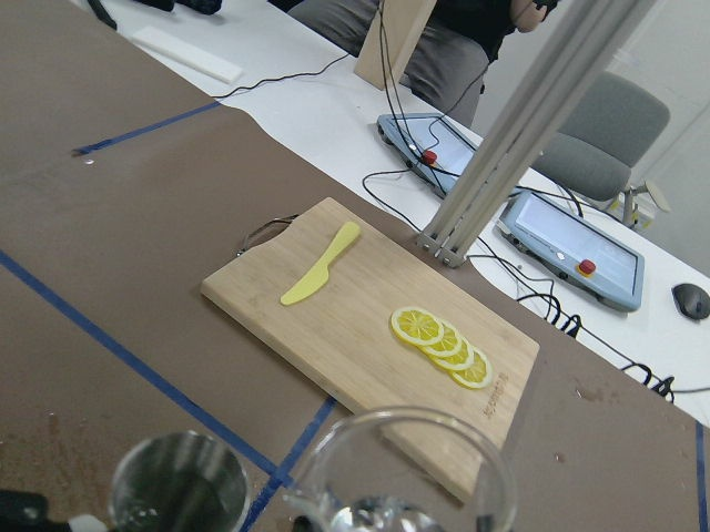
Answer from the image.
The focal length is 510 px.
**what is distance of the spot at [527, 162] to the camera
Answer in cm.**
57

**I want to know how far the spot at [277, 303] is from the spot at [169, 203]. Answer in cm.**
19

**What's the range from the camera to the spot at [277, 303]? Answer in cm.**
52

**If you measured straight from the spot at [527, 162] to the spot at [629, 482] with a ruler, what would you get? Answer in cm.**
36

